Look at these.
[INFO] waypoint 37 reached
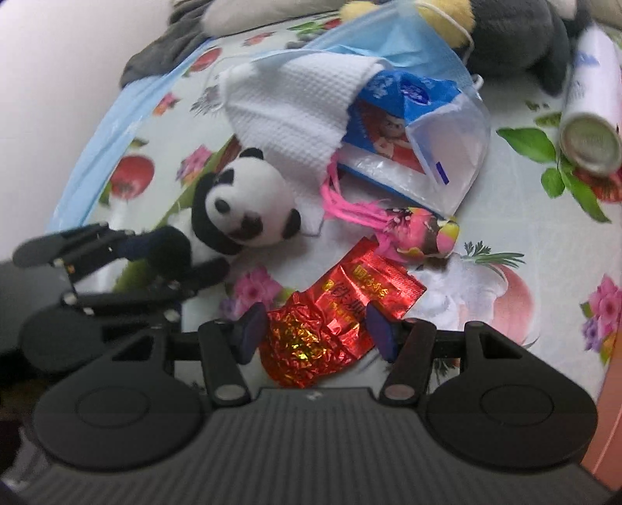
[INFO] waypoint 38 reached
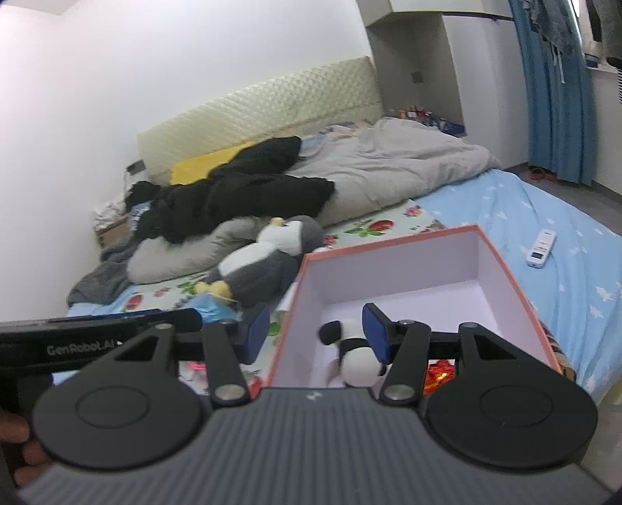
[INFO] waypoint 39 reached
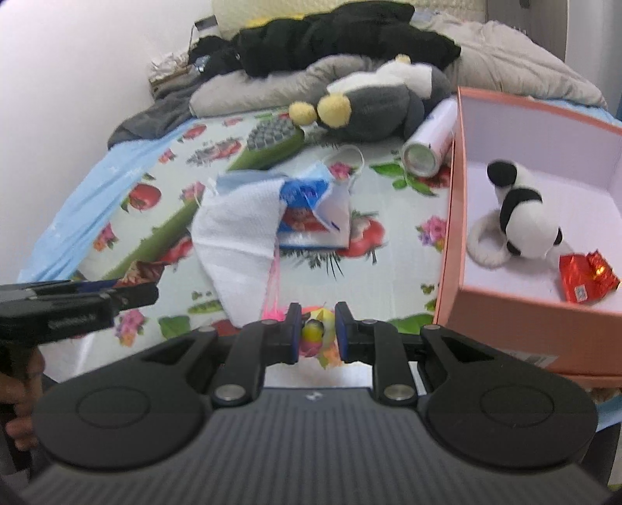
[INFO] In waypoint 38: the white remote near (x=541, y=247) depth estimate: 463 mm.
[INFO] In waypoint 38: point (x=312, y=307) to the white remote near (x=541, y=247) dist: 482 mm.
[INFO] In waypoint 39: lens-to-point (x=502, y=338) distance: 142 mm.
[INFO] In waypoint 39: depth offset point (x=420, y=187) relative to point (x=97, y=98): -730 mm.
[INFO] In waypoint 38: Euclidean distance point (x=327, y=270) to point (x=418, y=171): 520 mm.
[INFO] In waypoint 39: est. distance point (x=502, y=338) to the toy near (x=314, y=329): 117 mm.
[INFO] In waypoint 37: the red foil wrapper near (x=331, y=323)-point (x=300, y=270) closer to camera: The red foil wrapper near (x=331, y=323).
